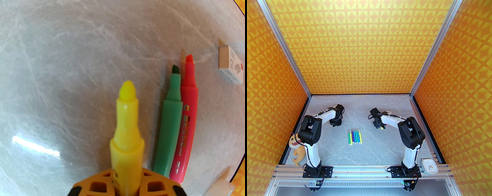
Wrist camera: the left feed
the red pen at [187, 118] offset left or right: Right by 5 centimeters.
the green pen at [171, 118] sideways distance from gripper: Right by 3 centimeters.
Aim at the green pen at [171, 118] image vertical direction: Up.
